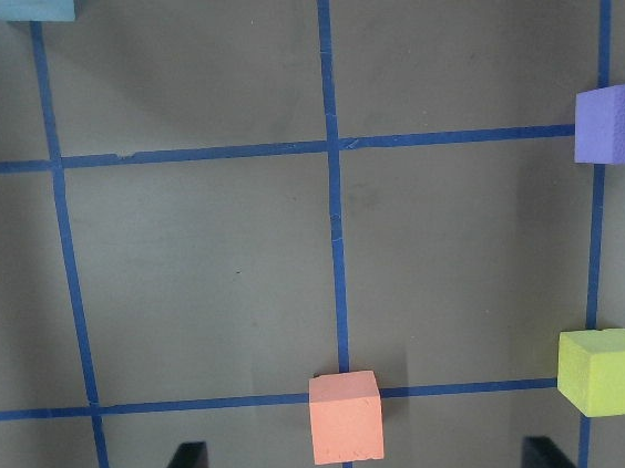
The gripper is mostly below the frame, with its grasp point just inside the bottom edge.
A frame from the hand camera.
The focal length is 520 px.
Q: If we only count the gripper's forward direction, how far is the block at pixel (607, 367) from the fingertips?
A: 26.3 cm
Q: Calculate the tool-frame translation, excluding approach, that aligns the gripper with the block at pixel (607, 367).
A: Right: 22.3 cm and down: 5.7 cm
